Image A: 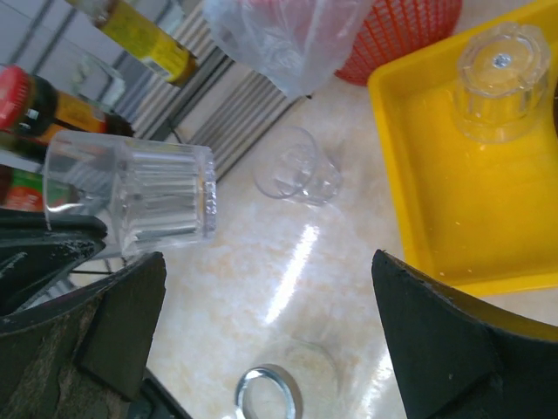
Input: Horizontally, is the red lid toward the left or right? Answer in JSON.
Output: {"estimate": "left"}
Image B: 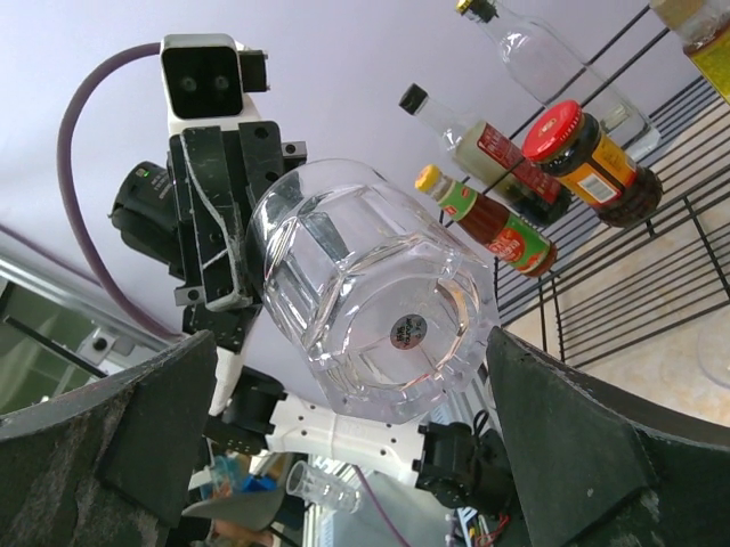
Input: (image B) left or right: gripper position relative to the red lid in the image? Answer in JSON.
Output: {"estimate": "left"}
